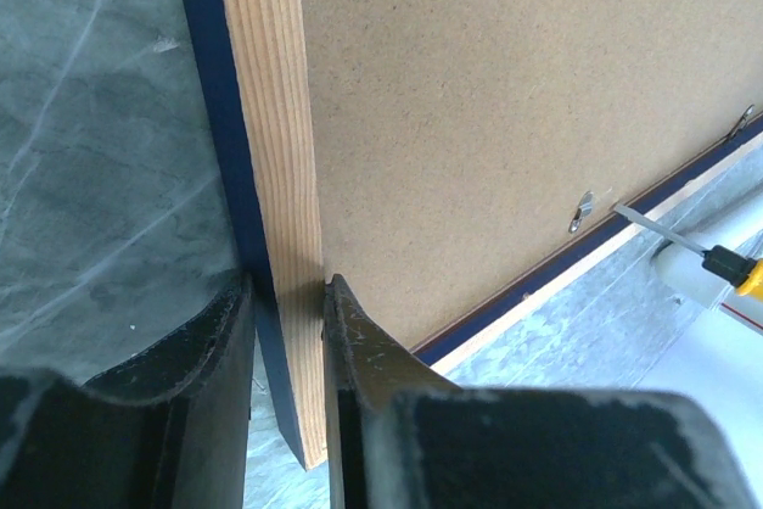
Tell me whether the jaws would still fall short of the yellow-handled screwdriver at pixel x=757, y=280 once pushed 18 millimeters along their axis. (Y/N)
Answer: Y
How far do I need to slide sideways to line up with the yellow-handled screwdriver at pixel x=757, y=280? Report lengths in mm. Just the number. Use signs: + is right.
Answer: 197
